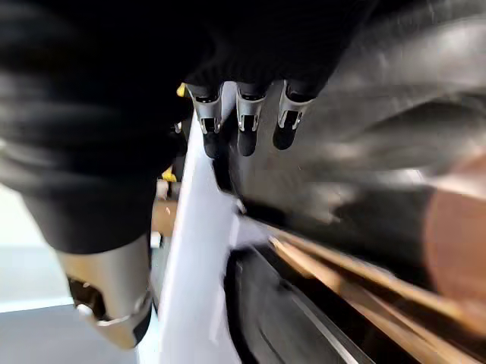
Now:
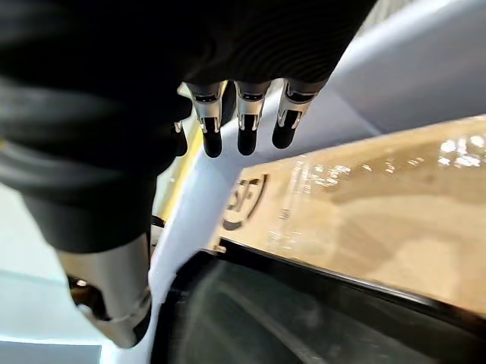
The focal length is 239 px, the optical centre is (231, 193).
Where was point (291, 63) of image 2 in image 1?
on the gripper
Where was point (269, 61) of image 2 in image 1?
on the gripper
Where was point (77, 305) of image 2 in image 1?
on the gripper
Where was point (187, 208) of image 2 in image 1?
[204, 170]
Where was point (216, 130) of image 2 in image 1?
on the gripper
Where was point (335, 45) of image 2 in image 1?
on the gripper
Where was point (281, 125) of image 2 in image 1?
on the gripper
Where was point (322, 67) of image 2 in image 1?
on the gripper
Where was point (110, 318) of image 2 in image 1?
on the gripper
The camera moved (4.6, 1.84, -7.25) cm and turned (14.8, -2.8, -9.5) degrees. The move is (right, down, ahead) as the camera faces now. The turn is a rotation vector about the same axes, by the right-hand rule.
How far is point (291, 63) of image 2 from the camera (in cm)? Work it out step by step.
Match in image 1: it moves with the camera, so can't triangulate
Depth by eye: about 7.4 cm
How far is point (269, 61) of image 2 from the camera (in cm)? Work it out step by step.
Match in image 1: it moves with the camera, so can't triangulate
Depth by eye: about 7.2 cm
